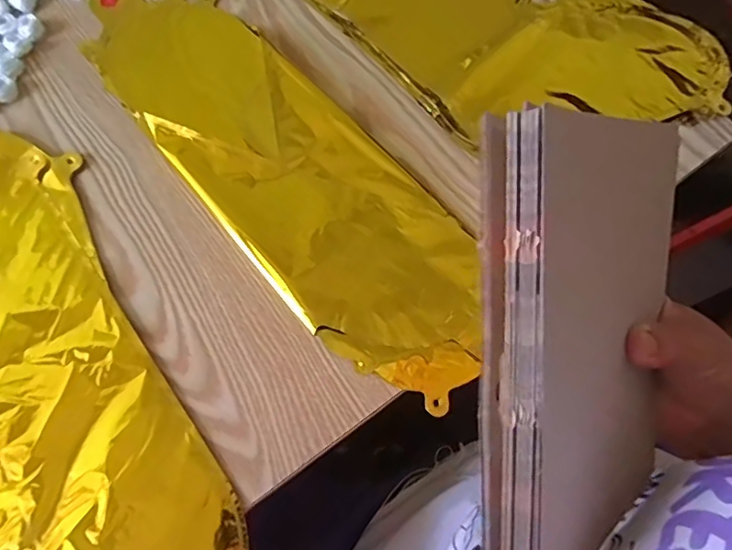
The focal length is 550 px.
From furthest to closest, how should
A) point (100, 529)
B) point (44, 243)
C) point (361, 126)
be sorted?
point (361, 126) → point (44, 243) → point (100, 529)

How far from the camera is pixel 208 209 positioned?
396mm

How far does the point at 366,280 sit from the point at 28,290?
0.228m

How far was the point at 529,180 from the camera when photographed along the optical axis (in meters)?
0.178

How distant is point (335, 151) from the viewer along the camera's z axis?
1.377ft

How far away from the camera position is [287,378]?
353 millimetres

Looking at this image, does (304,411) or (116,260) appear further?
(116,260)

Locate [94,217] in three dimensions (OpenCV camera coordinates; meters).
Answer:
(-0.198, -0.041, 0.393)

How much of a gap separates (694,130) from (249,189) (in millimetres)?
358

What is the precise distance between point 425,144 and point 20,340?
0.321 meters

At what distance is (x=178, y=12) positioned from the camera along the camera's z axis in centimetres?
47.5

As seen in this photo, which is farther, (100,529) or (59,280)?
(59,280)

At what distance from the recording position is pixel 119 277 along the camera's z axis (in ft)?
1.226

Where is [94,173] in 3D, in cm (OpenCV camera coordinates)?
(-20.5, -7.6, 40.8)

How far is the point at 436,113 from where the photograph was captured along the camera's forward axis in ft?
1.477

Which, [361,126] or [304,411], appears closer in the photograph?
[304,411]

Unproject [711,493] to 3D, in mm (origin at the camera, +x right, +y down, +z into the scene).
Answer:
(143, 91, 233)

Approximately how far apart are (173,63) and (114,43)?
2.13 inches

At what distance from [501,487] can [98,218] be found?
0.335 meters

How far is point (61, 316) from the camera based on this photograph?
35.7cm

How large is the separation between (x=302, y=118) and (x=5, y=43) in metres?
0.252

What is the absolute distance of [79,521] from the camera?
301 mm

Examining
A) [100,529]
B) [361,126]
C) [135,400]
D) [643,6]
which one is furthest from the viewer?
[643,6]
